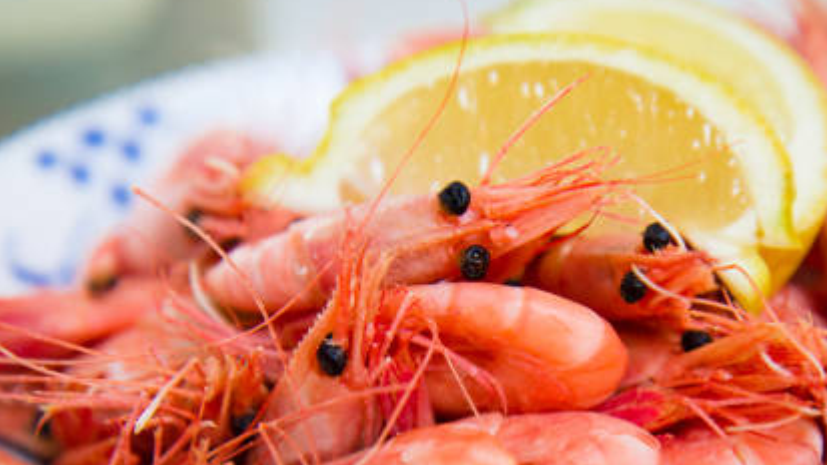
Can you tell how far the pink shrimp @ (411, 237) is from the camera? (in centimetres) 17.6cm
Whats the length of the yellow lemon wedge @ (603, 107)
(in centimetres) 6.1cm
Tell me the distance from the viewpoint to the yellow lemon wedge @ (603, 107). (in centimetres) 18.2cm
